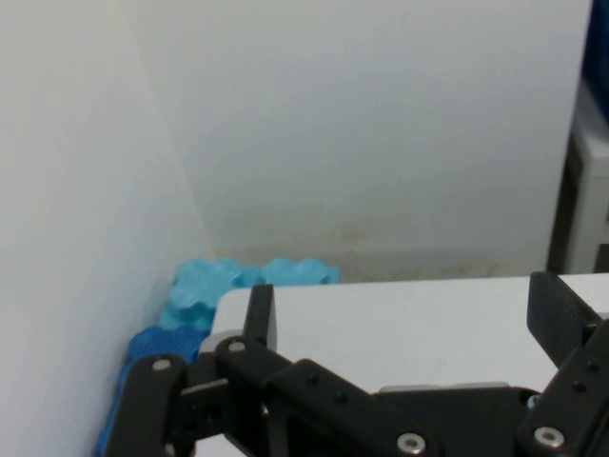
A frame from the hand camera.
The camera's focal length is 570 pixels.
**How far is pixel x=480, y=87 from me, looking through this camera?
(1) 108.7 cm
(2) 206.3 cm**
1

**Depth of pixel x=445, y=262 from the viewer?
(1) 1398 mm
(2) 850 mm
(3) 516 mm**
1

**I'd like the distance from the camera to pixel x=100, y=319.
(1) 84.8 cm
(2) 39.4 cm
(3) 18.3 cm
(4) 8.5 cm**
1

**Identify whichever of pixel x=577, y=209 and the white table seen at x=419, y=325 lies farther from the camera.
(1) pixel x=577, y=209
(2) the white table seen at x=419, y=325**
1

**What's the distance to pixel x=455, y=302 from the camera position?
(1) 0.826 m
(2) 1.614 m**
1

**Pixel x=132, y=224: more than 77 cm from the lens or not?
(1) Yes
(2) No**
1

